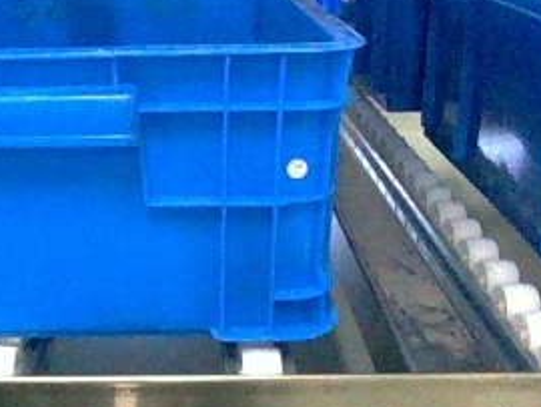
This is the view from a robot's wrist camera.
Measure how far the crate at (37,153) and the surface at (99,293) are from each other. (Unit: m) The distance is about 0.086 m.
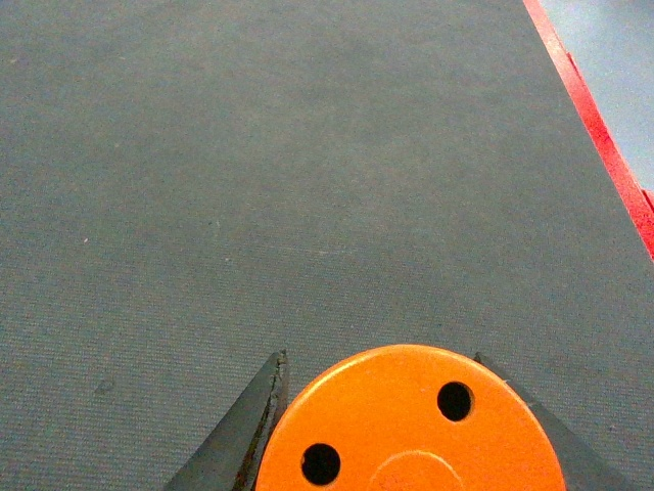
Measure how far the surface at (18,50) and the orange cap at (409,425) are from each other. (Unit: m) The distance is about 0.567 m.
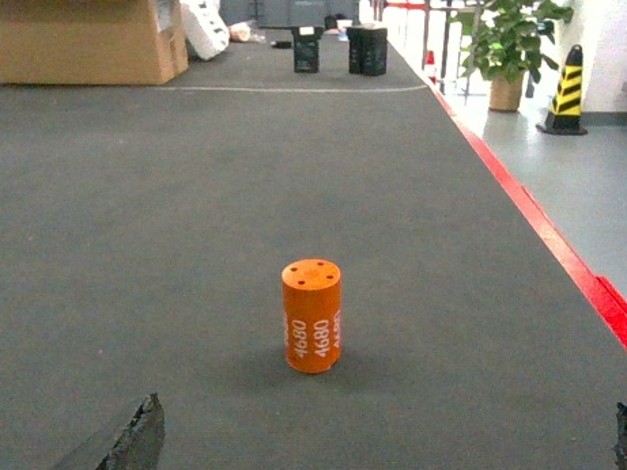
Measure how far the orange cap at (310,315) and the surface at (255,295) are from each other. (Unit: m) The distance is about 0.146 m.
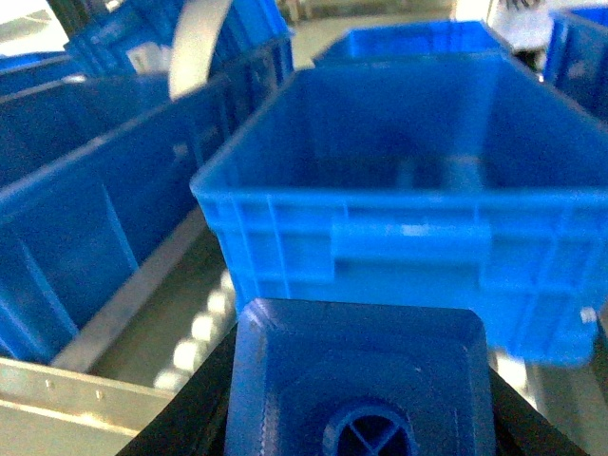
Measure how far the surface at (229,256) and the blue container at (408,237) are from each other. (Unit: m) The distance is about 0.148 m.
